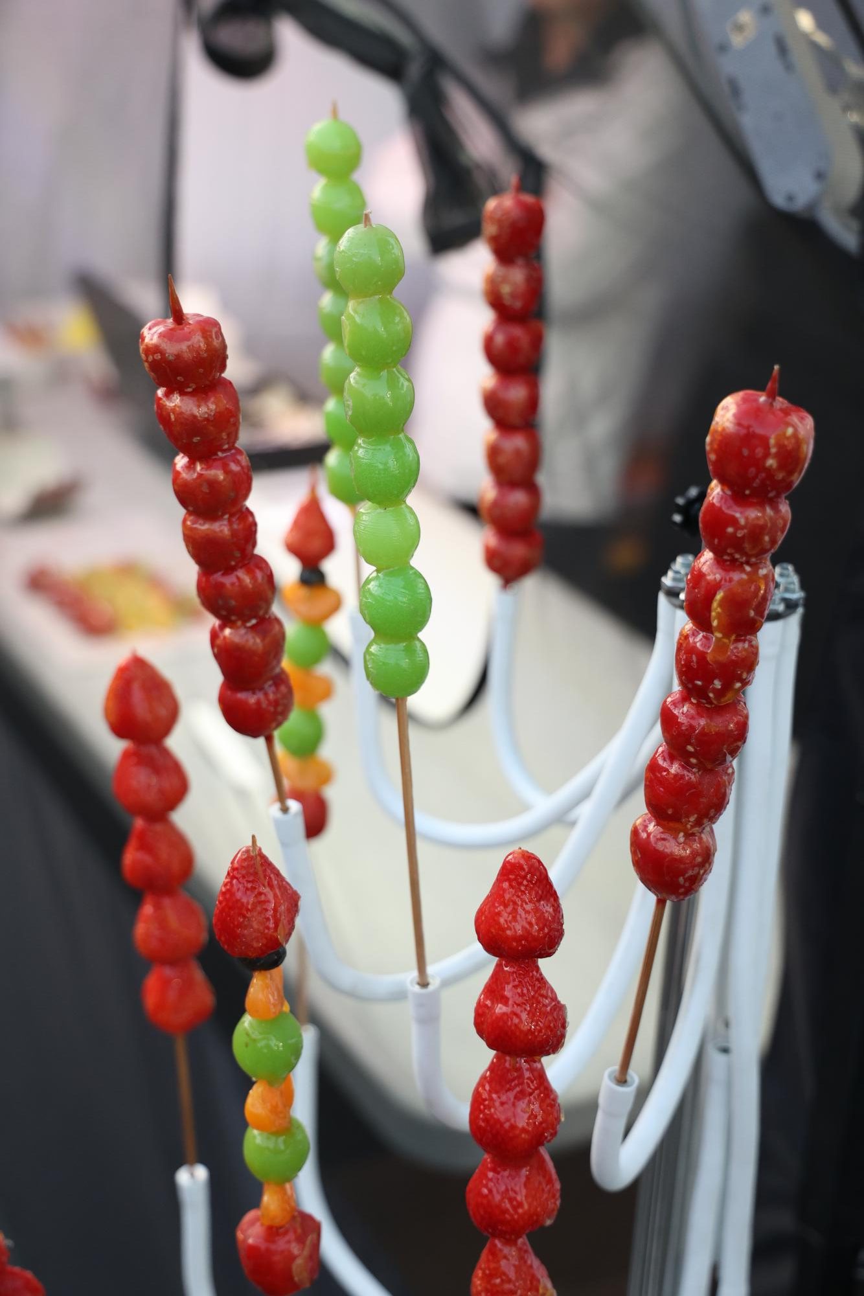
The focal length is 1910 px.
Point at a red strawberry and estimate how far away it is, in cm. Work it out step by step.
Location: (254, 906)
Opposite edges: (251, 958), (254, 839)
Span in pixels = sqrt((254 - 251)**2 + (958 - 839)**2) = 119 px
Physical span ~ 4.2 cm
Depth = focal length * physical span / span in pixels = 1910 * 4.2 / 119 = 67.4 cm
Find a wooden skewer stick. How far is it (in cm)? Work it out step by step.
Location: (412, 840)
Opposite edges: (399, 697), (422, 985)
Span in pixels = sqrt((422 - 399)**2 + (985 - 697)**2) = 289 px
Physical span ~ 11.1 cm
Depth = focal length * physical span / span in pixels = 1910 * 11.1 / 289 = 73.4 cm
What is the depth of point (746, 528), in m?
0.608
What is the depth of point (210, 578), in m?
0.701
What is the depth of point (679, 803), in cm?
66.4
